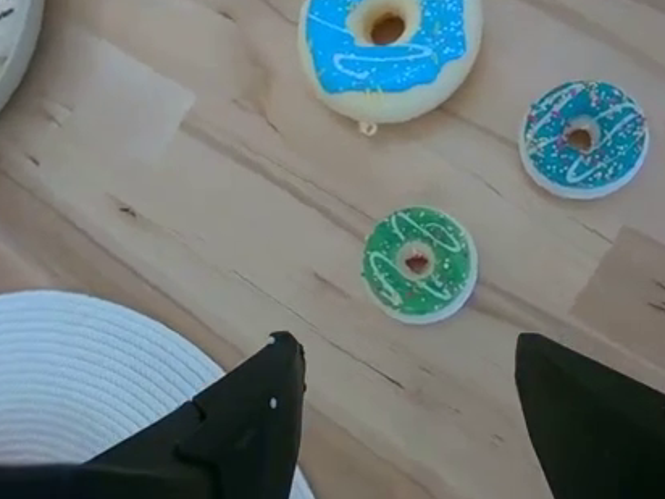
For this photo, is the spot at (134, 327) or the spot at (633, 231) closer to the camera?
the spot at (633, 231)
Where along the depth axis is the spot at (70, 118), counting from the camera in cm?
roughly 31.3 cm
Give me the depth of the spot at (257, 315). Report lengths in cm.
roughly 25.6 cm
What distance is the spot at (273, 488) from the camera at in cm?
roughly 8.2 cm
